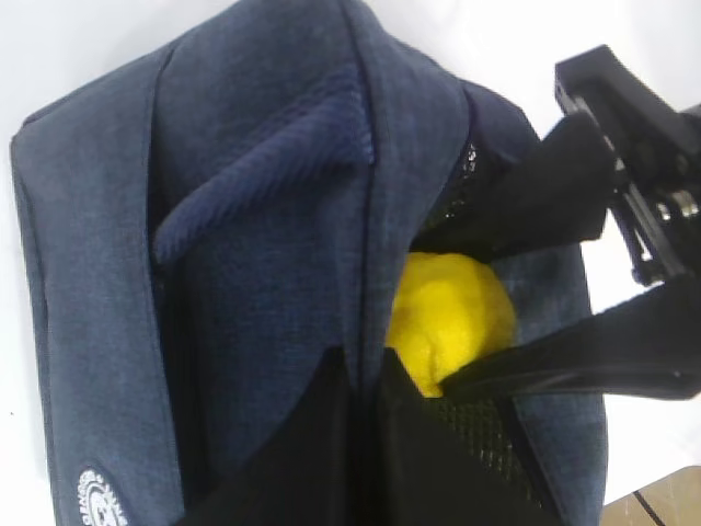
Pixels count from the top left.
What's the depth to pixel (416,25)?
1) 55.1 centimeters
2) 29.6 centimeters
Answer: 2
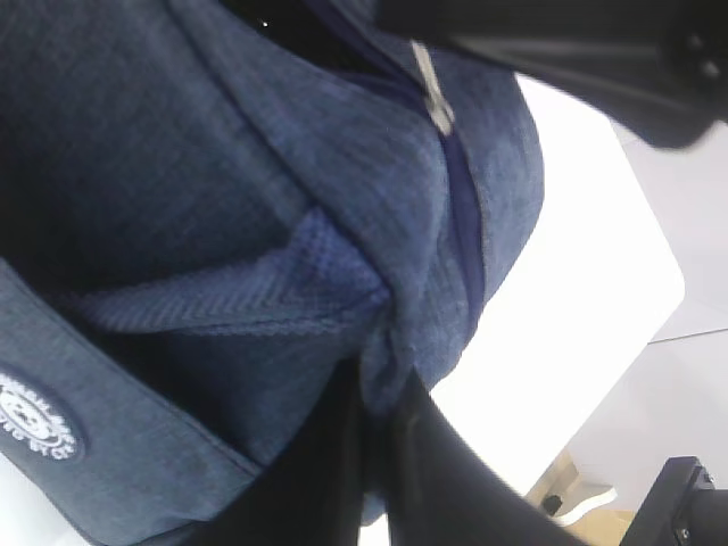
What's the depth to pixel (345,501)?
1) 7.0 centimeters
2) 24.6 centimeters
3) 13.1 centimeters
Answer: 1
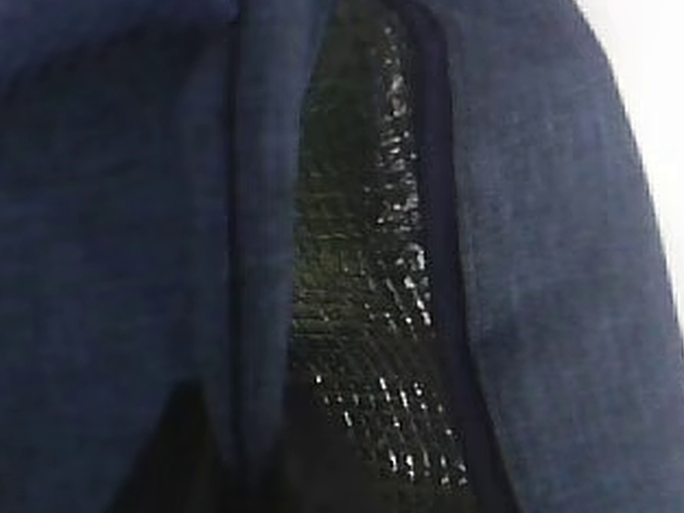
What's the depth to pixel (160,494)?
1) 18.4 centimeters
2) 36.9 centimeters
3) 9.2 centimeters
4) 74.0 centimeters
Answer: 3
